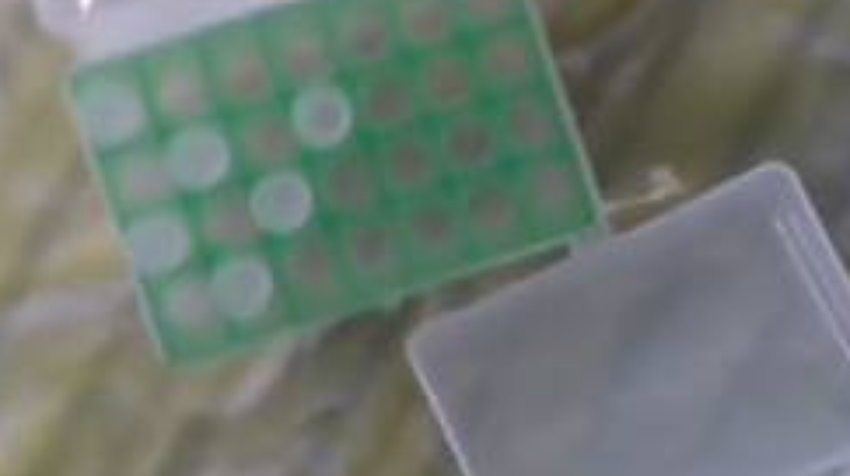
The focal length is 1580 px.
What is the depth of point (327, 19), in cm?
41.4
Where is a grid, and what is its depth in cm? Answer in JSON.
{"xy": [334, 141], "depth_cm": 40.8}
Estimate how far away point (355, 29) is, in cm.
41.5
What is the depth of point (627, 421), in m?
0.56
